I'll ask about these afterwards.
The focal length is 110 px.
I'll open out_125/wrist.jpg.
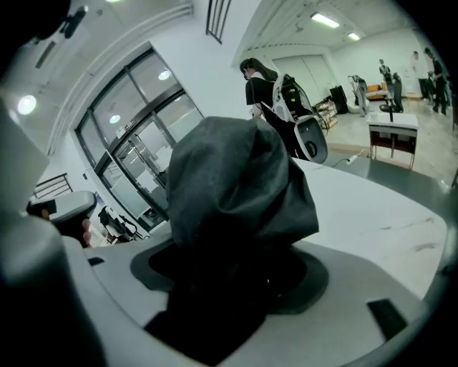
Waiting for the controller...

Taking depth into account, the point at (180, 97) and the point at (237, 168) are 3.1 metres apart.
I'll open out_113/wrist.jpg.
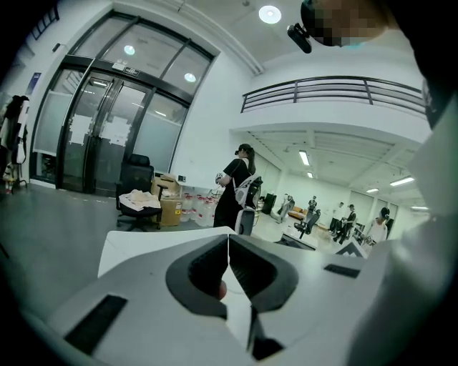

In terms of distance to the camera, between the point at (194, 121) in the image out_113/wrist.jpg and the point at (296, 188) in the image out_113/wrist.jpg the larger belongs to the point at (296, 188) in the image out_113/wrist.jpg.
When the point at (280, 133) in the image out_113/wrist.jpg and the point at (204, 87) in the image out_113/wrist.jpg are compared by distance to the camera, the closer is the point at (204, 87) in the image out_113/wrist.jpg.
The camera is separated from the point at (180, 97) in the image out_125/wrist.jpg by 2.1 metres.
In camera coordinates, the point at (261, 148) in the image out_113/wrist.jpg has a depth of 3.9 metres.
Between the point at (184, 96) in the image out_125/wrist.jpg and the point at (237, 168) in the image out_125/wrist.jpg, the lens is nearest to the point at (237, 168) in the image out_125/wrist.jpg.
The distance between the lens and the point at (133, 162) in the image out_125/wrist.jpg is 2.3 metres.
